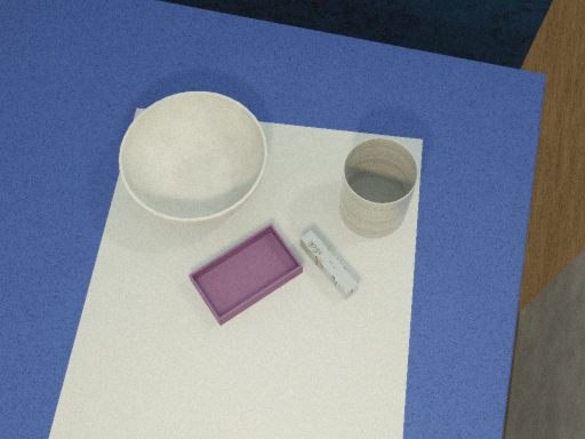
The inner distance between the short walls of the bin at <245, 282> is 10.0 centimetres.
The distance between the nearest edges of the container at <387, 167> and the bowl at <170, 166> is 8.1 centimetres.
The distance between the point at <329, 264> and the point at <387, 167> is 12.9 centimetres.
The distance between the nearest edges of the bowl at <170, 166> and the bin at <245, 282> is 3.0 centimetres.
